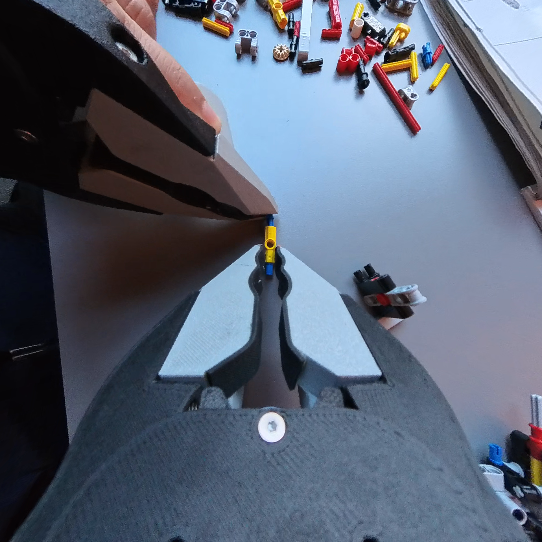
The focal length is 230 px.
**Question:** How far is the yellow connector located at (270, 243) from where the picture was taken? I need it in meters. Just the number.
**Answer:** 0.151

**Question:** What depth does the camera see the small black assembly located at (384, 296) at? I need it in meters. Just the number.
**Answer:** 0.125

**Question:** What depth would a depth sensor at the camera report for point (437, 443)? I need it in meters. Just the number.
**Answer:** 0.051

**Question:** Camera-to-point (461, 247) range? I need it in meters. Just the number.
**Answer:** 0.156

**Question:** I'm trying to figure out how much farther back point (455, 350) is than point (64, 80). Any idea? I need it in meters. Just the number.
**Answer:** 0.079

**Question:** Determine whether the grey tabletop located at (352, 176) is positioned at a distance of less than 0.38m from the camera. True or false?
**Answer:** true

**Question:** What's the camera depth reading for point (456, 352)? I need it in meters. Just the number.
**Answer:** 0.145

